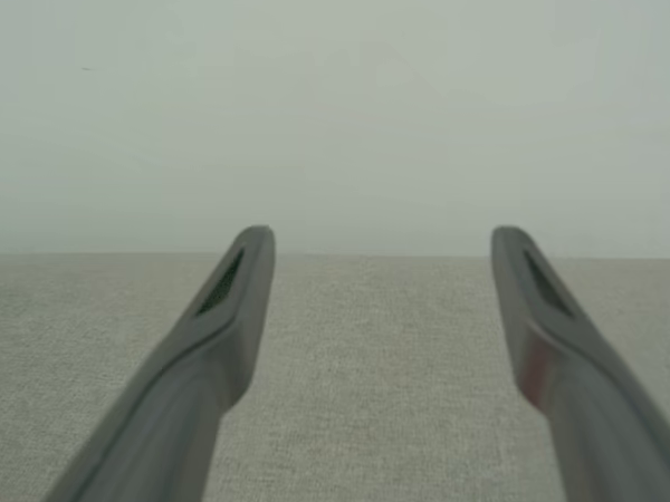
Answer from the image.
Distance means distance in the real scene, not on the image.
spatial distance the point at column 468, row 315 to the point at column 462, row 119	11.0 inches
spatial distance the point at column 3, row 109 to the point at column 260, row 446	24.0 inches
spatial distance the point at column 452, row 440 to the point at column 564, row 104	16.5 inches
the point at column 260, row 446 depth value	11.6 inches
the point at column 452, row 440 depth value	11.3 inches
